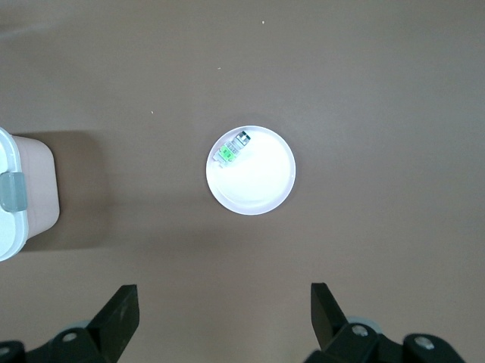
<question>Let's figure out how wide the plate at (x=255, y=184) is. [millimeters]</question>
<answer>About 184 millimeters, judging by the image.</answer>
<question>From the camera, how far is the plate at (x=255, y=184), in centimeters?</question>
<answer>It's roughly 62.0 centimeters from the lens.</answer>
